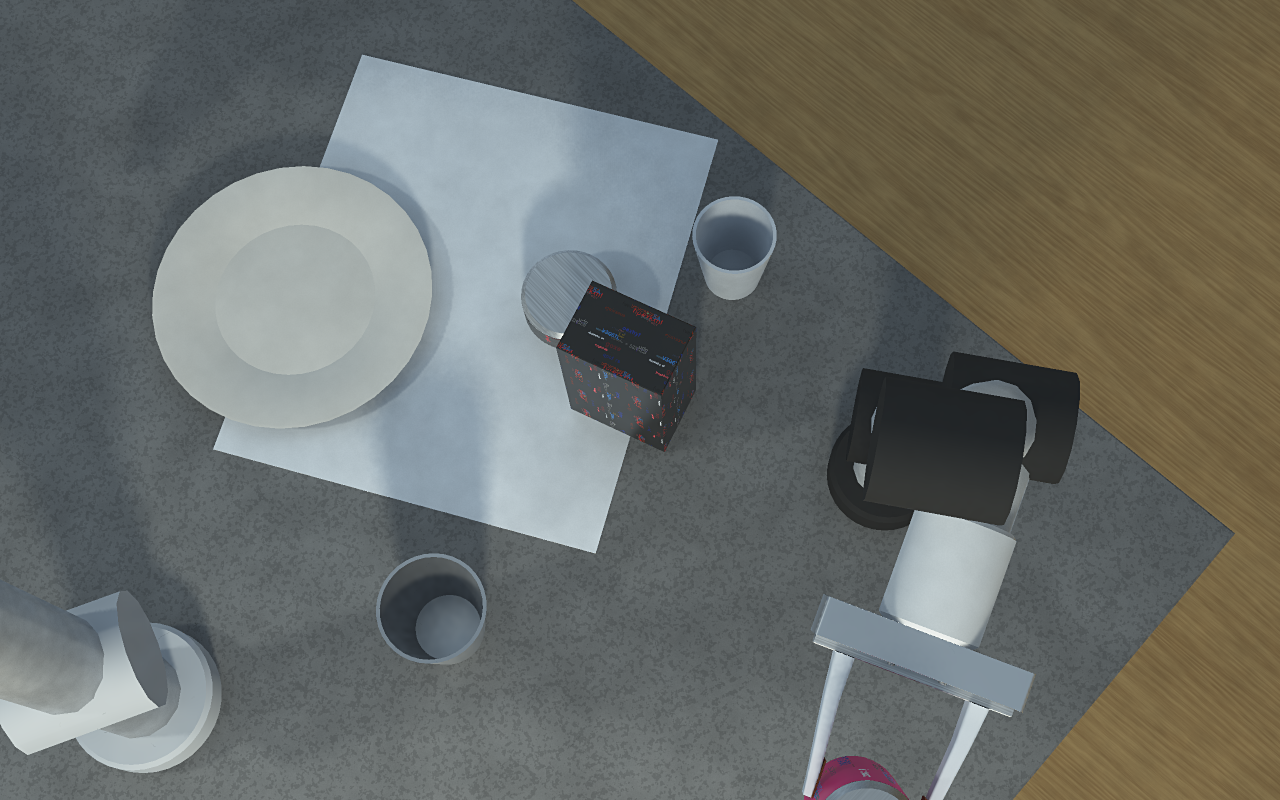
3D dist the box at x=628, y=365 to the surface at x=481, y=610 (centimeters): 24
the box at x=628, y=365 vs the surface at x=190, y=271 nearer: box at x=628, y=365
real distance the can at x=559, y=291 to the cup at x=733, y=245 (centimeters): 17
